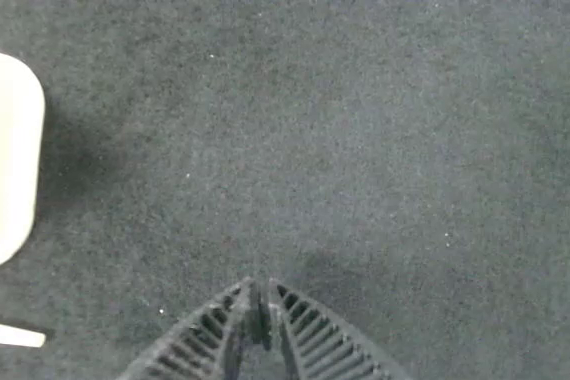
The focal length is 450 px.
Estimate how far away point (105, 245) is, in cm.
14.3
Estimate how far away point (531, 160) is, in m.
0.15
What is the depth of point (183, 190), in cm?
14.6
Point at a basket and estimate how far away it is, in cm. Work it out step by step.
Location: (3, 159)
Endpoints: (13, 57), (13, 255)
Size in pixels = 255 − 57 = 198 px
Real size ≈ 6.5 cm
Distance from the camera = focal length × real size / size in pixels = 450 × 6.5 / 198 = 14.8 cm
